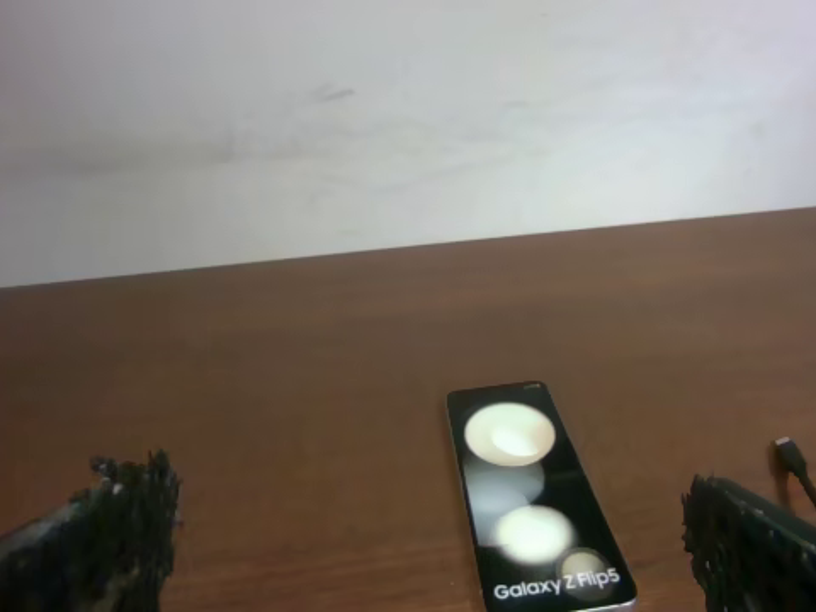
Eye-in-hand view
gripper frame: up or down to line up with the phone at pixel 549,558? Down.
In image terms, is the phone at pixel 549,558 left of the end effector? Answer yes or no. No.
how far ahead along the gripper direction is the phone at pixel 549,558 11.9 cm.
